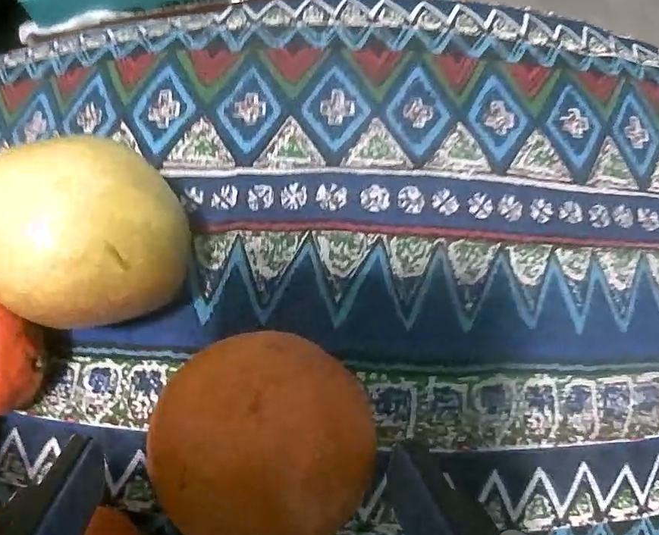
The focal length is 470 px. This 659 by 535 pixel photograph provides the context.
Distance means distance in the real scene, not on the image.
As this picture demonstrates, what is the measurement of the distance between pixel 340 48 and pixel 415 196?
2.96 inches

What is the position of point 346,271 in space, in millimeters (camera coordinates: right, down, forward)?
(6, 1, 171)

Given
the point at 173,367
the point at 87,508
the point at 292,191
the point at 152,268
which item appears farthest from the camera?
the point at 292,191

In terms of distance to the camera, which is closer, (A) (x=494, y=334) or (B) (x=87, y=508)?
(B) (x=87, y=508)

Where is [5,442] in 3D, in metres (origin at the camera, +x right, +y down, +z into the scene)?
(-0.126, 0.067, 0.142)

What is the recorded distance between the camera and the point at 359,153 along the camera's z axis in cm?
18.6

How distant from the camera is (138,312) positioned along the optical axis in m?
0.141

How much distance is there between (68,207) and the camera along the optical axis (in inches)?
4.52

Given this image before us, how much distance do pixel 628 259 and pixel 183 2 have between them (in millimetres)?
334

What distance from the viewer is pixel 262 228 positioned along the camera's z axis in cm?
17.7

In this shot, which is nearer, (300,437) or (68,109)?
(300,437)

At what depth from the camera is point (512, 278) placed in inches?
6.70

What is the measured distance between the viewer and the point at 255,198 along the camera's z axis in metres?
0.180

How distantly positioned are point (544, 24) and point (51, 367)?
276mm

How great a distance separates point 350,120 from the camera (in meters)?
0.189

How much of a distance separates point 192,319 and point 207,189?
0.175ft

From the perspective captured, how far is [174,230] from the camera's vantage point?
140 millimetres
